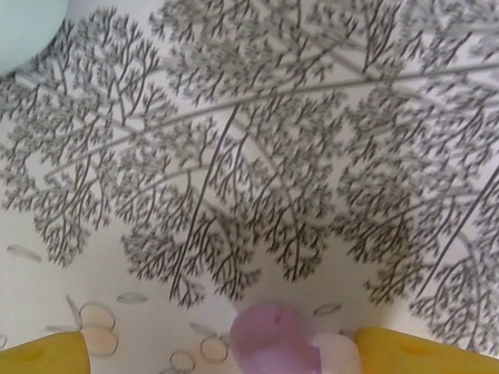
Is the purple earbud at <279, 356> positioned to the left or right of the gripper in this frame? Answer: Right
